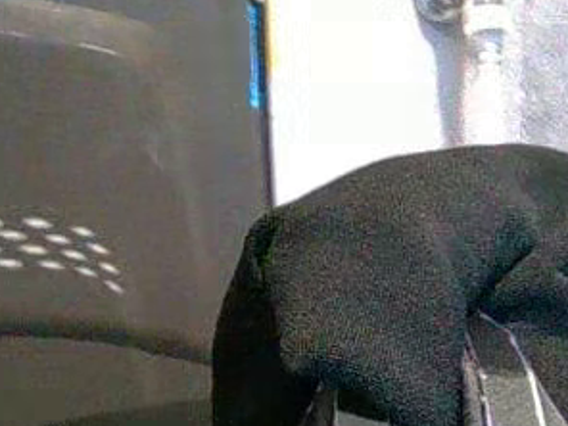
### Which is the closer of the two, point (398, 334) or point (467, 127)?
Point (398, 334).

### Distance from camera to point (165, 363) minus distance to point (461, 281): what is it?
28.9 cm.

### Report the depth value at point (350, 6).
62.6 cm.

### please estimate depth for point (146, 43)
35.7 cm.

